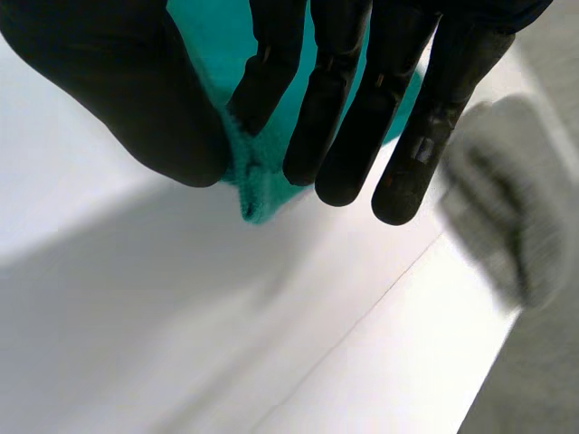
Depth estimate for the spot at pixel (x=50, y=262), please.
About 18 cm.
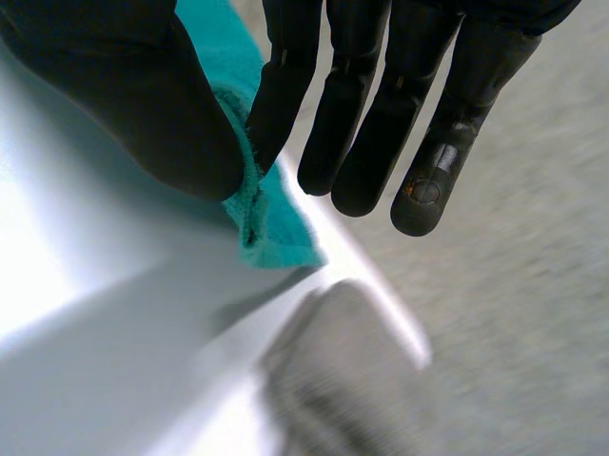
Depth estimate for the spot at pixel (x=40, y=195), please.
About 24 cm.
